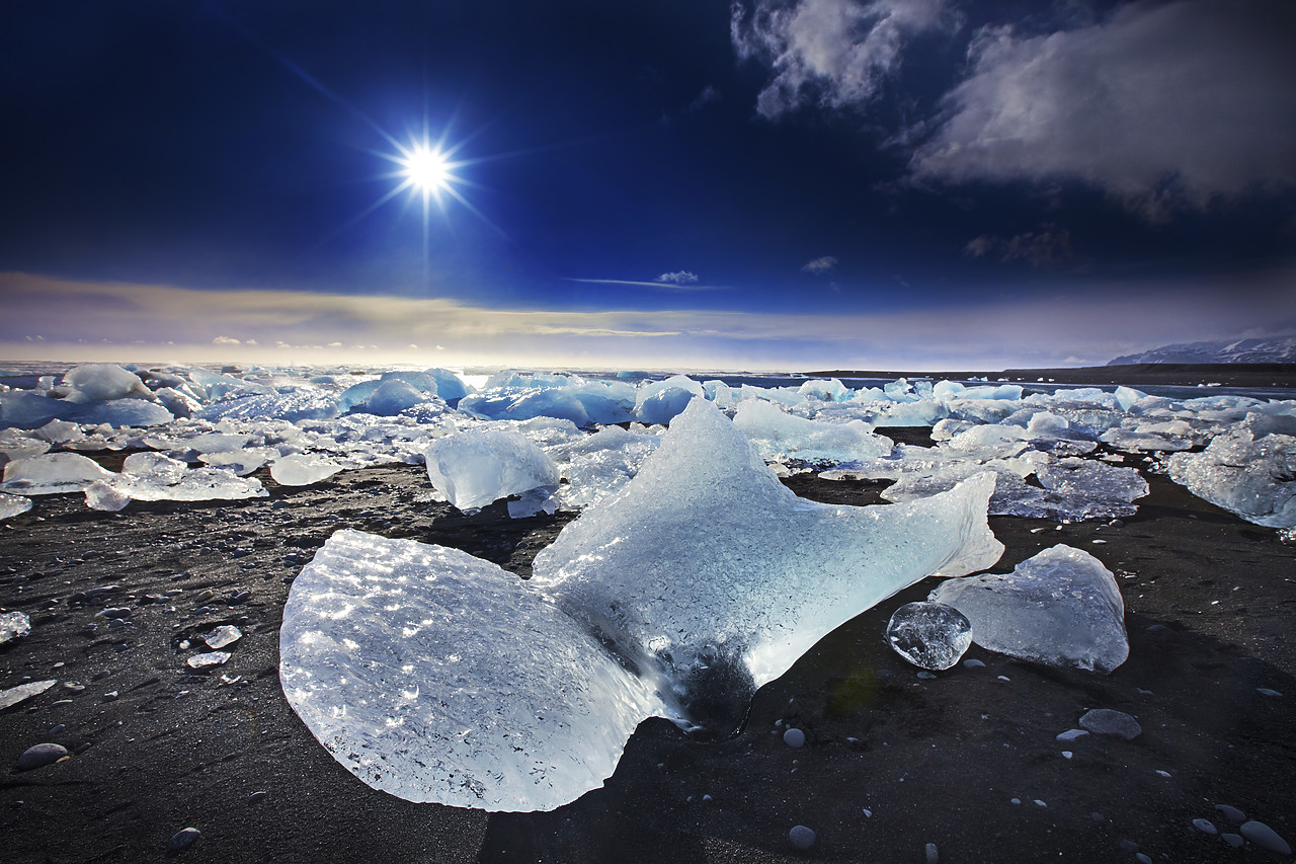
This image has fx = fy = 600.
**From the camera, how far is the ice shard at column 596, row 623? (Unit: millimeters) A rough figure will do.**
811 mm.

**From the camera, how far is the small ice piece at column 1046, row 610? (Unit: millimeters) A rough figure will do.**
830 mm.

**From the camera, how far is pixel column 1019, row 628? (Unit: millimeters) A rough figure will do.**
822 mm.

**From the camera, how far is pixel column 670, row 675? (Unit: millimeters) A rough figure will do.**
738 mm.

**From the camera, how far is pixel column 922, row 661? (Unit: millimeters) A rough figure will do.**
795 mm.

**From the camera, how far is pixel column 467, row 728? (Unit: millimeters) A rough figure will do.**
604 mm.

